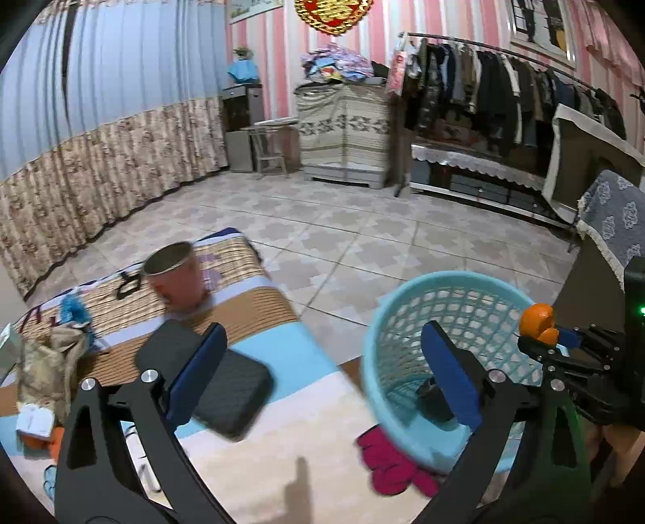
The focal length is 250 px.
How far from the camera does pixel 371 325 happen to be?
23.2cm

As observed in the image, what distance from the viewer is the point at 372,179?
1.952 m

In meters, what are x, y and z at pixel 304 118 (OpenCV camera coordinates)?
(-0.151, -1.172, 1.896)

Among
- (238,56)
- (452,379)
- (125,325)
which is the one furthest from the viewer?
(238,56)

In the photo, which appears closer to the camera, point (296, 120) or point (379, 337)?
point (379, 337)

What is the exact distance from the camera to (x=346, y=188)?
201.6cm

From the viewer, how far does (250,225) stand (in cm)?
153.1

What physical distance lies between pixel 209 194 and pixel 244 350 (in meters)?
2.211

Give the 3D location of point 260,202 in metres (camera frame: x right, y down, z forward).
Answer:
(-0.474, -0.416, 1.850)

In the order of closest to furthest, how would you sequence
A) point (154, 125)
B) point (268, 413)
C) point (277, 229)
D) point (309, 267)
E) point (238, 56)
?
point (268, 413), point (309, 267), point (277, 229), point (154, 125), point (238, 56)

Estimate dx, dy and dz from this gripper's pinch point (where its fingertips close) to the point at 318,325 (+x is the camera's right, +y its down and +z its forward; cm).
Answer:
(-1.3, 21.1, 74.1)

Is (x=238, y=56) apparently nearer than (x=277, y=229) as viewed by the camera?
No

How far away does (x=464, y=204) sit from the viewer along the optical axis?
5.753ft

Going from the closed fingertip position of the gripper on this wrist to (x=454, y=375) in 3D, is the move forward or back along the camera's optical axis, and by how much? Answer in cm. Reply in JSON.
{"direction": "back", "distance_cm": 5.8}

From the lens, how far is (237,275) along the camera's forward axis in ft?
1.110

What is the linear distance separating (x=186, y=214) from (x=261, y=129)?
1.210 meters

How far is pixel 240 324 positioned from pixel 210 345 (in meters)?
0.186

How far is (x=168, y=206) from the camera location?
1991mm

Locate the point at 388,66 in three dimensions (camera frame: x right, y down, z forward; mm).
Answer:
(593, -1715, 1712)

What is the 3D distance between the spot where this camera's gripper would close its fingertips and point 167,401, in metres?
0.089

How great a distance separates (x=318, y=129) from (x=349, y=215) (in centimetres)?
87.7

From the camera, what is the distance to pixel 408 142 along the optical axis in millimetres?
1866

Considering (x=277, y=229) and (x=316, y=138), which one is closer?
(x=277, y=229)

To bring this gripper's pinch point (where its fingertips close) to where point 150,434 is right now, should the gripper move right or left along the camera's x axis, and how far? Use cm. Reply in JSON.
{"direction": "left", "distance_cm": 4.3}

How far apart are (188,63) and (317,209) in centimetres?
226.0

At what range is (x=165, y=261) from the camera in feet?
0.930

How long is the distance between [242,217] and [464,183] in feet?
5.542
